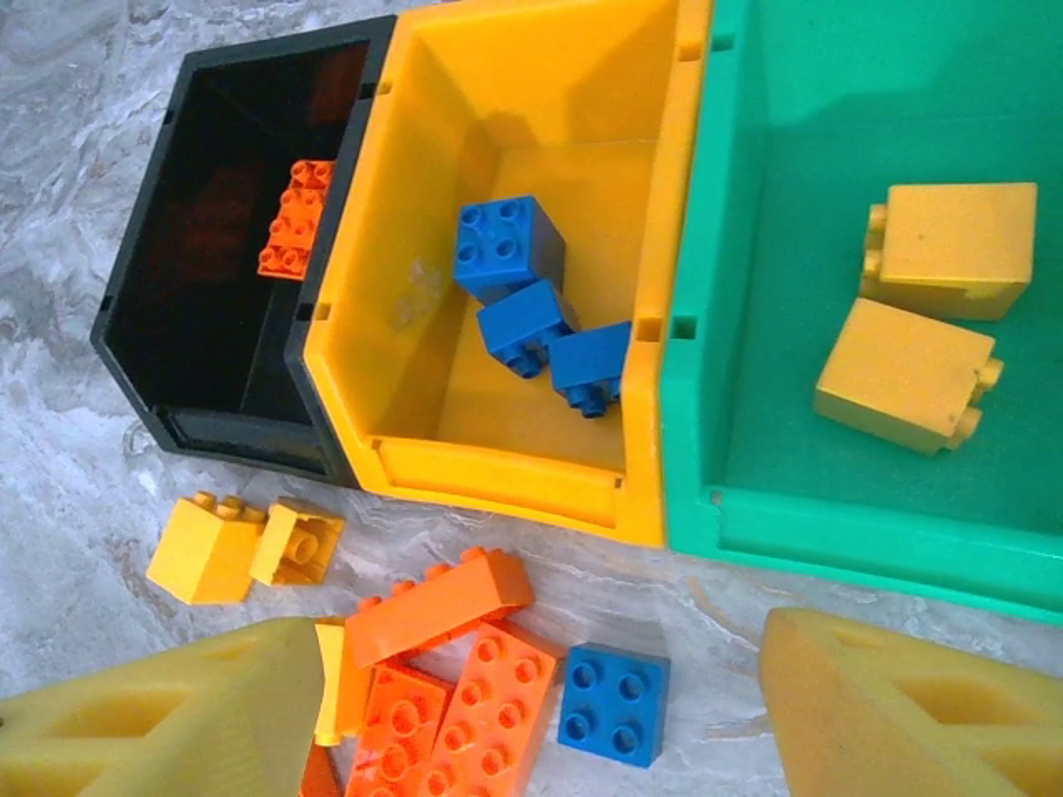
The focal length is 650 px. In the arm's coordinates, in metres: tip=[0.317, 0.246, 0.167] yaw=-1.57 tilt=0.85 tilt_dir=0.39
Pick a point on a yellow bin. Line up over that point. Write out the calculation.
Yellow bin: pixel (499, 474)
Going straight down, the gripper lands at: (715, 626)
Error right in the picture ~ -0.060 m
Error up in the picture ~ 0.051 m
Picture right, in the arm's axes = (cos(yaw), sin(yaw)) = (cos(-1.57), sin(-1.57)) = (0.001, -1.000)
Picture up, in the arm's axes = (-sin(yaw), cos(yaw)) = (1.000, 0.001)
Move = error right * picture right + error up * picture up = -0.060 * (0.001, -1.000) + 0.051 * (1.000, 0.001) = (0.051, 0.060) m
Goal = tip + move = (0.317, 0.246) + (0.051, 0.060) = (0.368, 0.306) m
Length of the move = sqrt(0.051**2 + 0.060**2) = 0.079 m
Already lined up (within 0.02 m)? 0.079 >= 0.02, so no
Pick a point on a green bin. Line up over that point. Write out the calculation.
Green bin: pixel (831, 532)
Going straight down, the gripper lands at: (715, 626)
Error right in the picture ~ 0.041 m
Error up in the picture ~ 0.024 m
Picture right, in the arm's axes = (cos(yaw), sin(yaw)) = (cos(-1.57), sin(-1.57)) = (0.001, -1.000)
Picture up, in the arm's axes = (-sin(yaw), cos(yaw)) = (1.000, 0.001)
Move = error right * picture right + error up * picture up = 0.041 * (0.001, -1.000) + 0.024 * (1.000, 0.001) = (0.024, -0.041) m
Goal = tip + move = (0.317, 0.246) + (0.024, -0.041) = (0.341, 0.205) m
Length of the move = sqrt(0.024**2 + (-0.041)**2) = 0.048 m
Already lined up (within 0.02 m)? 0.048 >= 0.02, so no
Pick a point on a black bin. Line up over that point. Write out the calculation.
Black bin: pixel (166, 399)
Going straight down, the gripper lands at: (715, 626)
Error right in the picture ~ -0.227 m
Error up in the picture ~ 0.102 m
Picture right, in the arm's axes = (cos(yaw), sin(yaw)) = (cos(-1.57), sin(-1.57)) = (0.001, -1.000)
Picture up, in the arm's axes = (-sin(yaw), cos(yaw)) = (1.000, 0.001)
Move = error right * picture right + error up * picture up = -0.227 * (0.001, -1.000) + 0.102 * (1.000, 0.001) = (0.102, 0.227) m
Goal = tip + move = (0.317, 0.246) + (0.102, 0.227) = (0.419, 0.473) m
Length of the move = sqrt(0.102**2 + 0.227**2) = 0.249 m
Already lined up (within 0.02 m)? 0.249 >= 0.02, so no
